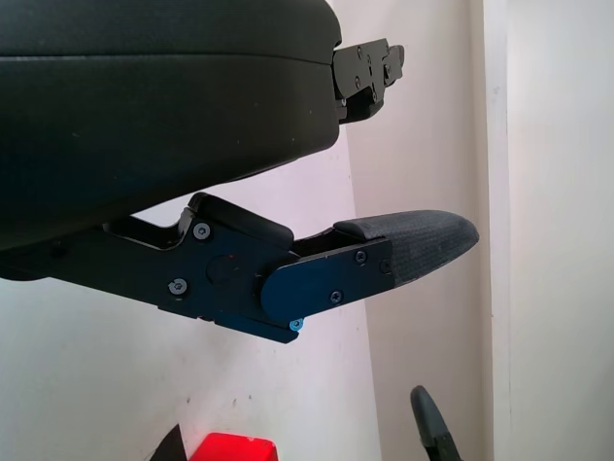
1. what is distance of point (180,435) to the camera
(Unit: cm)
18.0 cm
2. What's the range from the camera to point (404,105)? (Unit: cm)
40.9 cm
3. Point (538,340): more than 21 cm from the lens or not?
Yep
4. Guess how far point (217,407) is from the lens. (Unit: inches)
8.1 in
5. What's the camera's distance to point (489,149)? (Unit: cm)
36.6 cm
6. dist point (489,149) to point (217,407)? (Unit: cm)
32.7 cm
